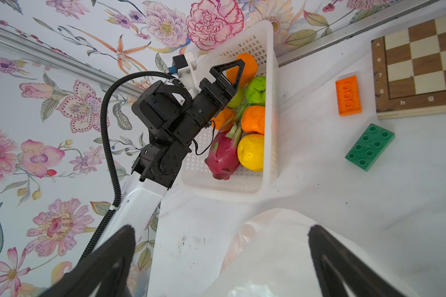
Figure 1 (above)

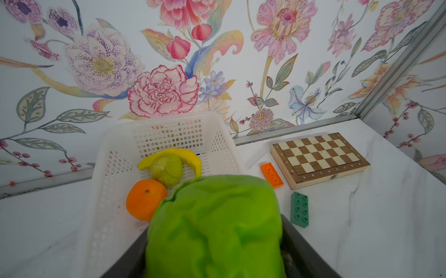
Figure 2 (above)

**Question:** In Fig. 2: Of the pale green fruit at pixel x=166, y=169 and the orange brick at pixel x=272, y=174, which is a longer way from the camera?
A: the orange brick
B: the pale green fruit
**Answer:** A

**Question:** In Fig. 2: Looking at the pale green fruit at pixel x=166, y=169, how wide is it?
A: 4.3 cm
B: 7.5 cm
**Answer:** B

